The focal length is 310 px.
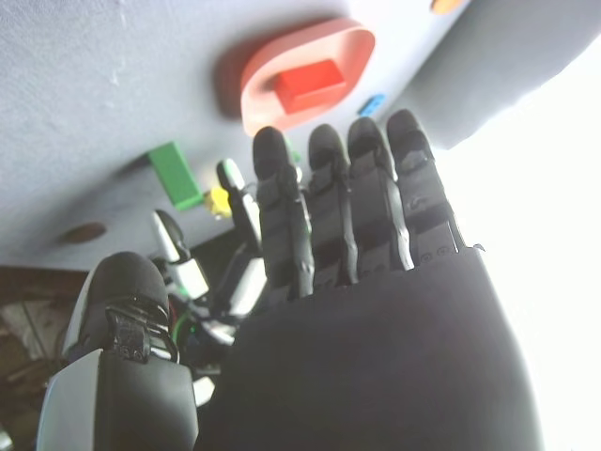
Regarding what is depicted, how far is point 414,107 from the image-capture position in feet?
1.655

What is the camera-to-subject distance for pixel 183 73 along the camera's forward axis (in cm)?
22.5

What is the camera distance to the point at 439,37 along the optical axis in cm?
37.2

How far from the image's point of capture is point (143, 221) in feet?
1.515

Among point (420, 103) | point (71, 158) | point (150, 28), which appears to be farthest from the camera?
point (420, 103)

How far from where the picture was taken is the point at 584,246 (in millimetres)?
540

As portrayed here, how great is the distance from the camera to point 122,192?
346 millimetres

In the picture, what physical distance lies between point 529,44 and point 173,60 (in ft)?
1.161

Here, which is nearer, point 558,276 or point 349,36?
point 349,36

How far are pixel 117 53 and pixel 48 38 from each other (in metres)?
0.036

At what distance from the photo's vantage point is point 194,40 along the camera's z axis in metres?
0.202

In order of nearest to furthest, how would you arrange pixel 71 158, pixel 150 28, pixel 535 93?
pixel 150 28 < pixel 71 158 < pixel 535 93

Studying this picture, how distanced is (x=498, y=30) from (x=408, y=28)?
11.0 cm

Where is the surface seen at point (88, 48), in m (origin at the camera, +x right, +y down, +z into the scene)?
(-0.130, -0.107, 0.169)

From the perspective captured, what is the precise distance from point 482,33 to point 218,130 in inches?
12.66

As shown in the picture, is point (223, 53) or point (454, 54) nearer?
point (223, 53)

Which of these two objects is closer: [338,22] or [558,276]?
[338,22]

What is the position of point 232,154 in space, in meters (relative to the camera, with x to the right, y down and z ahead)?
(-0.114, -0.110, 0.398)

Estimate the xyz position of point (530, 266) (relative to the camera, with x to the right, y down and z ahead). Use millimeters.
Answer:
(416, 53, 614)

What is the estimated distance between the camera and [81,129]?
0.735ft

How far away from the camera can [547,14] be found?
0.295 m

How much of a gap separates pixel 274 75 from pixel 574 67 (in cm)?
30.3

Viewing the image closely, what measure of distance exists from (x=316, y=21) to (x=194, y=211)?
393 millimetres
